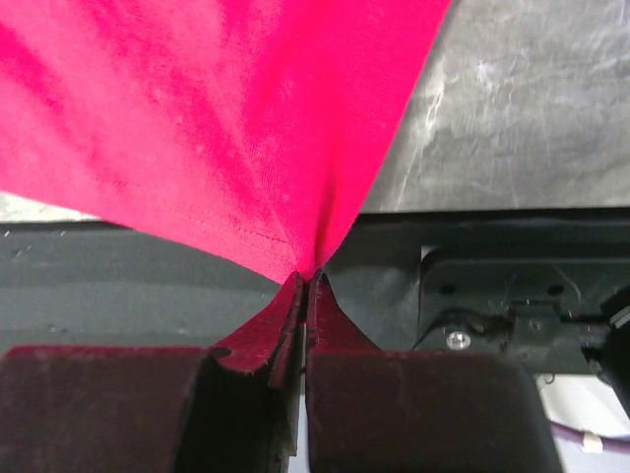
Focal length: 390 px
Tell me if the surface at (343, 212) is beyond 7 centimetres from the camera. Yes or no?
yes
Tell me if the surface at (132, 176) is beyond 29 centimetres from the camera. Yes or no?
no
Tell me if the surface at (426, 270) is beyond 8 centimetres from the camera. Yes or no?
yes
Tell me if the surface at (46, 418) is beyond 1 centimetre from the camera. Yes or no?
yes
